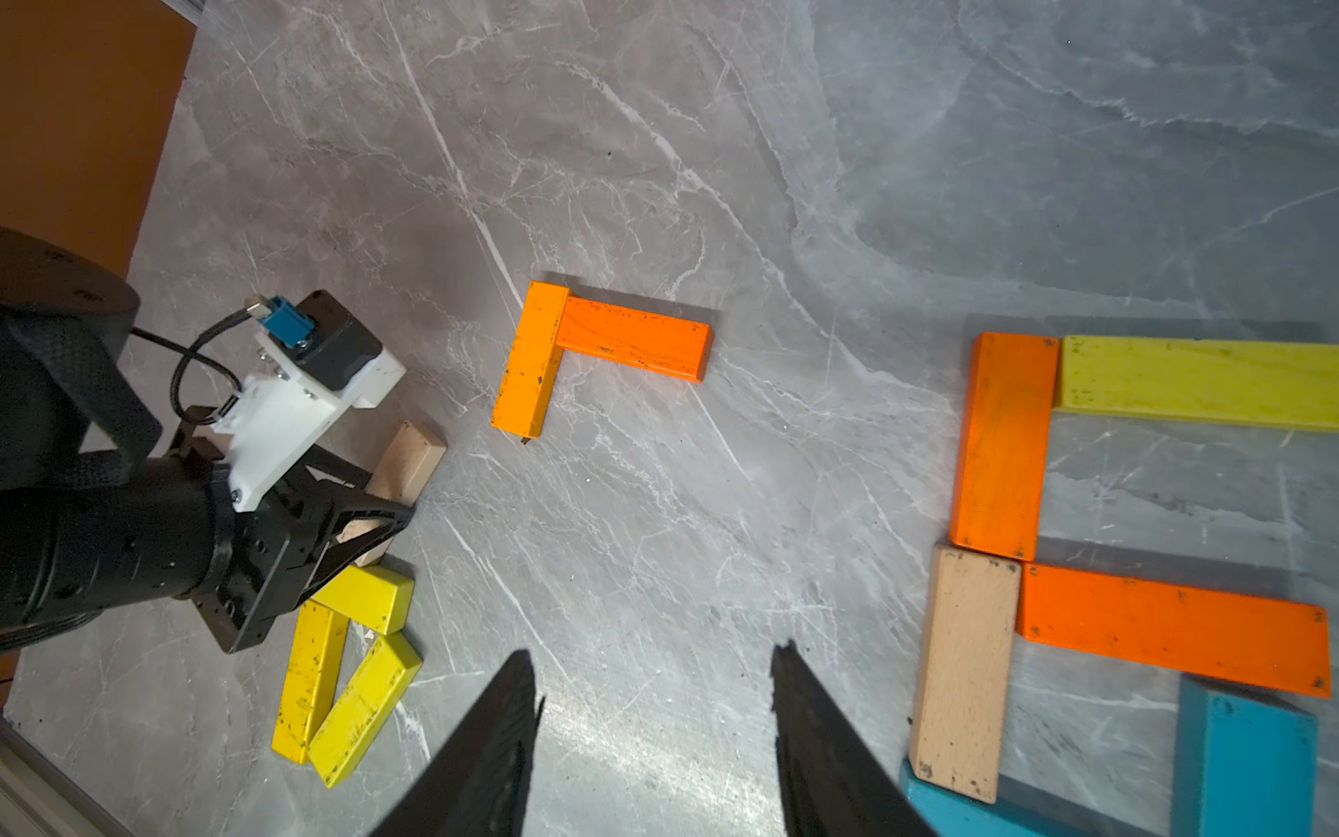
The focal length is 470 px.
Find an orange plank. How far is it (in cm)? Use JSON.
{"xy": [1113, 612], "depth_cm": 18.3}
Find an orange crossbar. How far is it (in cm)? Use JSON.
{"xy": [634, 338], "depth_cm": 26.7}
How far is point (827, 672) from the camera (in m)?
0.23
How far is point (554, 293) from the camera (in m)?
0.29
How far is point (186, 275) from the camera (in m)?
0.43
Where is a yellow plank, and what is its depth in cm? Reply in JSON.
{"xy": [1197, 388], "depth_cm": 18.6}
